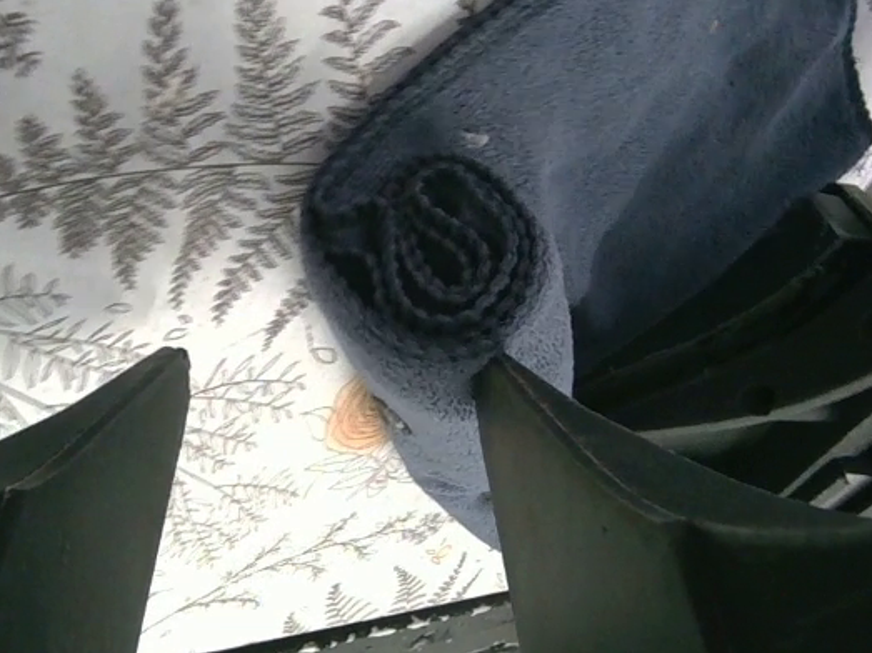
Camera view: the towel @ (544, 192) left or right of the gripper?
A: right B: left
A
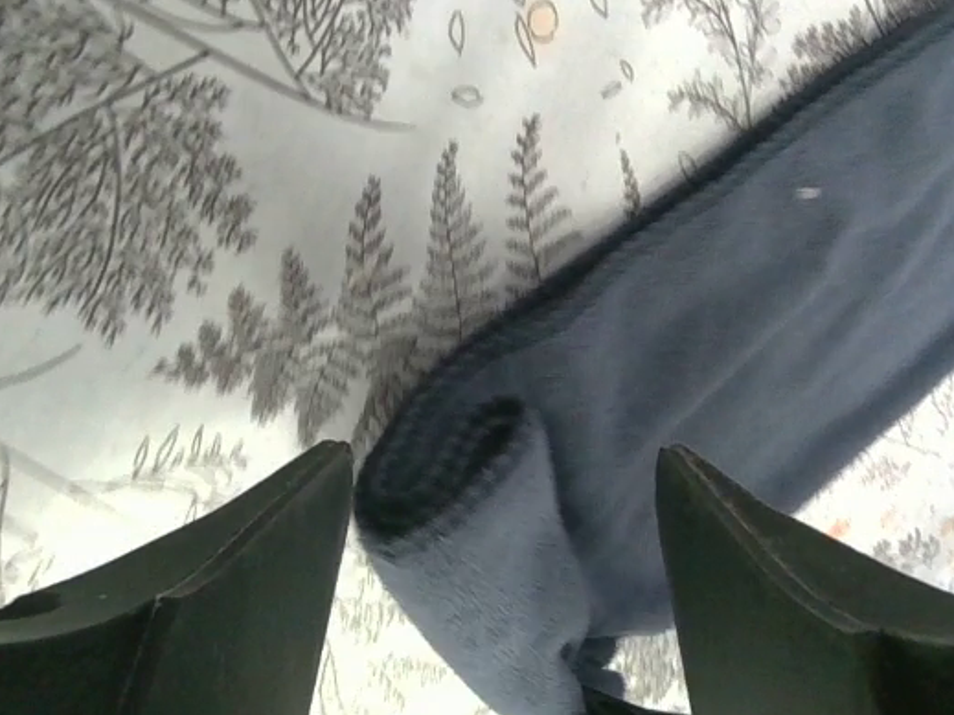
Camera view: the dark grey-blue cloth towel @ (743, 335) left or right of the gripper?
A: left B: right
B
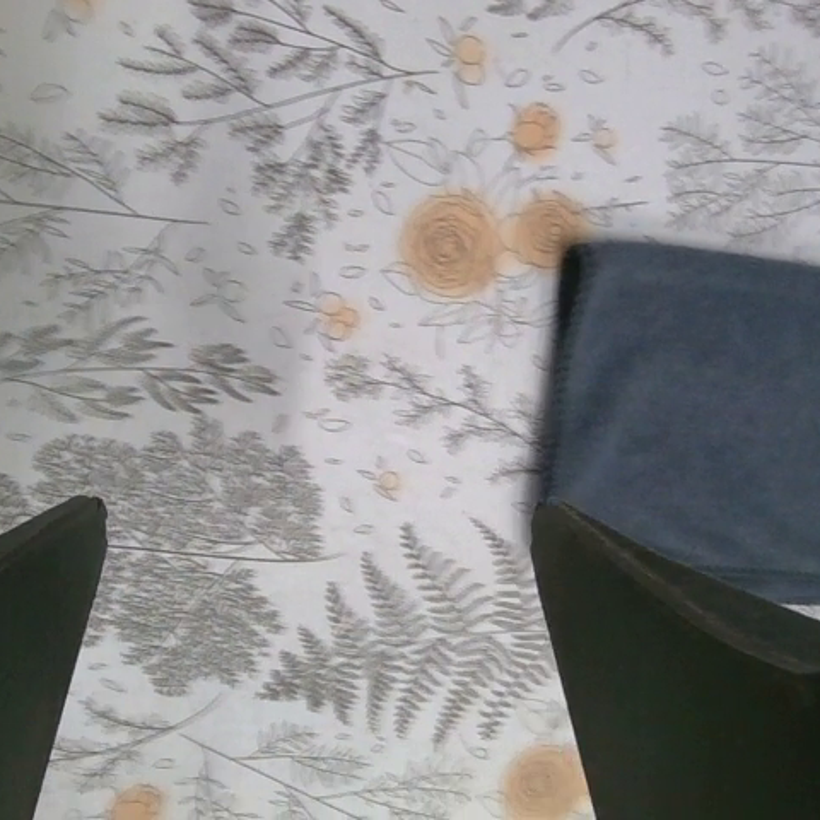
Camera view: the dark grey-blue cloth towel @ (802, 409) left or right of the gripper?
A: left B: right
B
